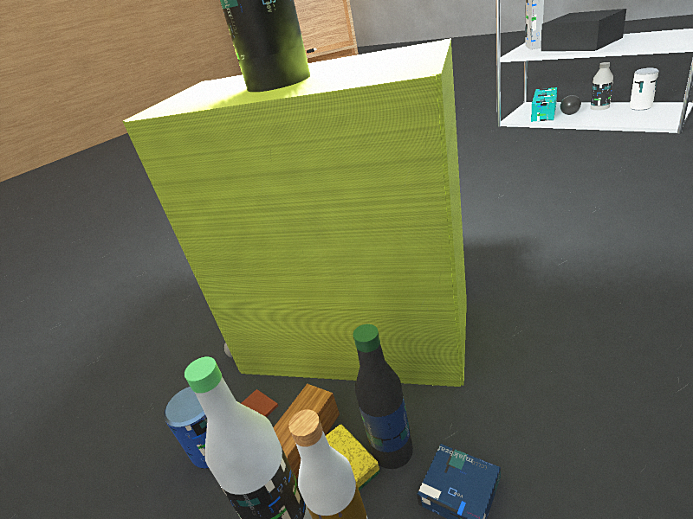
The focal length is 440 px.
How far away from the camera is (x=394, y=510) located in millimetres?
568

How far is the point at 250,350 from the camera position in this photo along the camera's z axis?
783mm

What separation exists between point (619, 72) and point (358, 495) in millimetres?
2153

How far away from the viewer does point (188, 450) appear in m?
0.65

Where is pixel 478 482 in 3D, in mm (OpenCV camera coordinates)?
(165, 279, 551)

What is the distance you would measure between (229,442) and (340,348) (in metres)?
0.30

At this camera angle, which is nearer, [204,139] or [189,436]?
[204,139]

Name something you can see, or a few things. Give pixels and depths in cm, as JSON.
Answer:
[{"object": "bottle", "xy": [244, 451], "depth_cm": 44.6}, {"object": "box", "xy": [459, 485], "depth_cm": 55.2}]

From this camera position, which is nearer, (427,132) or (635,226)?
(427,132)

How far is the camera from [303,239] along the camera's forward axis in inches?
24.16

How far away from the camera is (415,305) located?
63.4 cm

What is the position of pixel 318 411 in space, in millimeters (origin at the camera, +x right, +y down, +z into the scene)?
(-42, 226, 655)

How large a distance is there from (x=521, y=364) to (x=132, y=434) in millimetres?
667

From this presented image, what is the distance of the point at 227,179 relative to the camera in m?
0.59

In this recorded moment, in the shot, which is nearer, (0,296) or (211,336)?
(211,336)

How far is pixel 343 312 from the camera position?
0.68 m

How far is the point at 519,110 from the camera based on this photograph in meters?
1.73

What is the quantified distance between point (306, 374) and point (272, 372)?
6.6 cm
